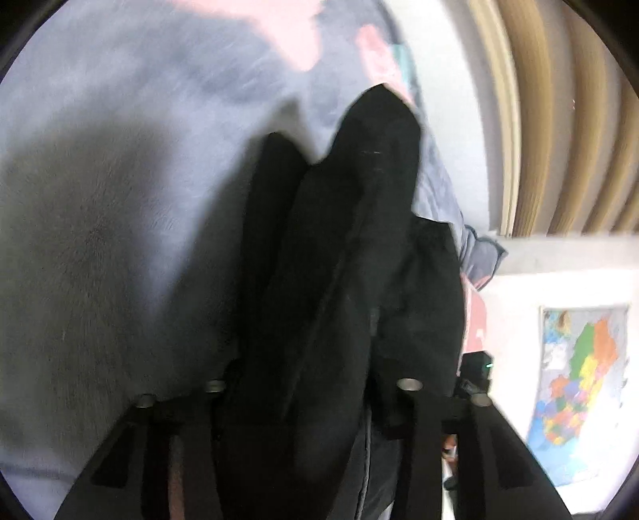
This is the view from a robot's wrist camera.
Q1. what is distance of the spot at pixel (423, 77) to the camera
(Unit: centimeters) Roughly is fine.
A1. I'd estimate 38 centimeters.

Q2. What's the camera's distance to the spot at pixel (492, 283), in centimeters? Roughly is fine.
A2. 86 centimeters or so.

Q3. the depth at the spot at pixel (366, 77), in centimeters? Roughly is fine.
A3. About 23 centimeters.

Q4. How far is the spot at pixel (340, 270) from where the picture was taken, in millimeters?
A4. Approximately 91 millimeters.

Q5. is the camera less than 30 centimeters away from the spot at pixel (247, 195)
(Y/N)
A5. Y.

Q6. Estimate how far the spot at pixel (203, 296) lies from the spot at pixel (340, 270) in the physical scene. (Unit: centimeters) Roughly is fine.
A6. I get 5 centimeters.

